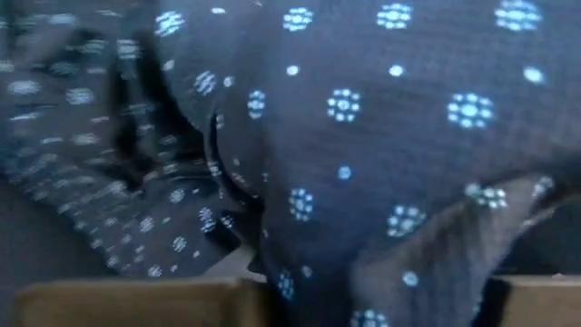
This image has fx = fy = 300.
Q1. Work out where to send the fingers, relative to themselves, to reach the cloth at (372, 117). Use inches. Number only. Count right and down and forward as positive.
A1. [0.2, -1.7, -1.5]

